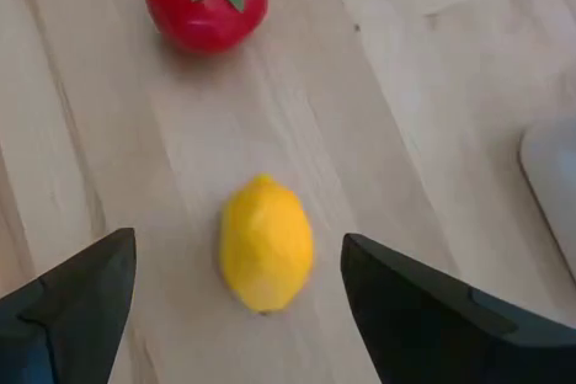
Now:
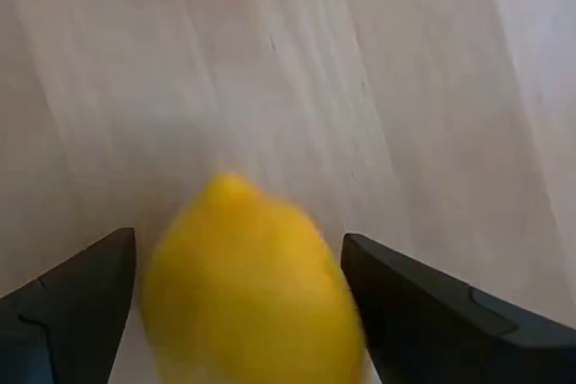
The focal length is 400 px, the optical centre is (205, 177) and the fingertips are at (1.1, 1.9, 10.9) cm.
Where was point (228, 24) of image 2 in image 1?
[249, 110]
